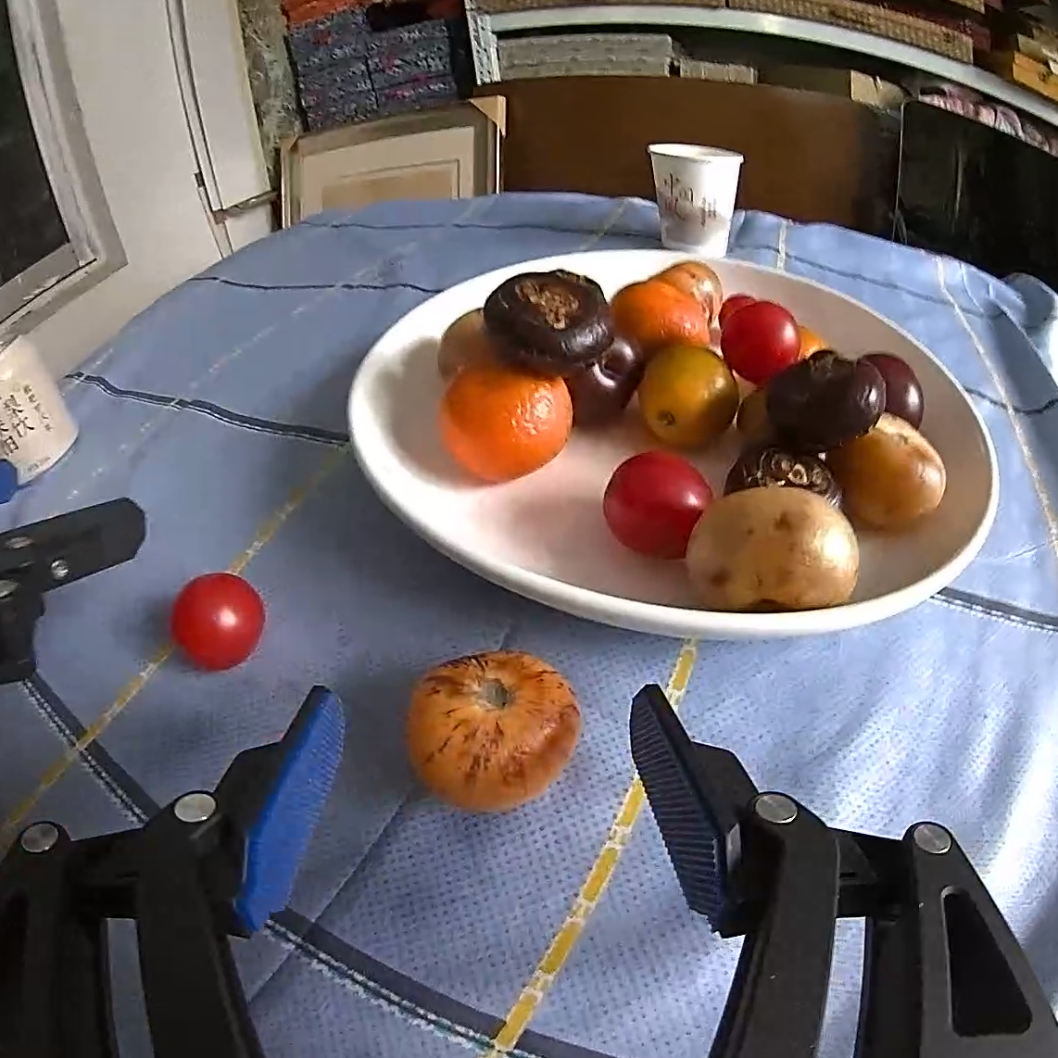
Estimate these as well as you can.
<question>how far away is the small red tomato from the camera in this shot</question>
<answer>15.5 centimeters</answer>
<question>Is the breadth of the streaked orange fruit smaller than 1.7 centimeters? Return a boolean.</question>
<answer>False</answer>
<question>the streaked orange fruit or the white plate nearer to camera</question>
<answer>The streaked orange fruit</answer>
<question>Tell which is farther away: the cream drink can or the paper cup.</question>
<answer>The paper cup</answer>
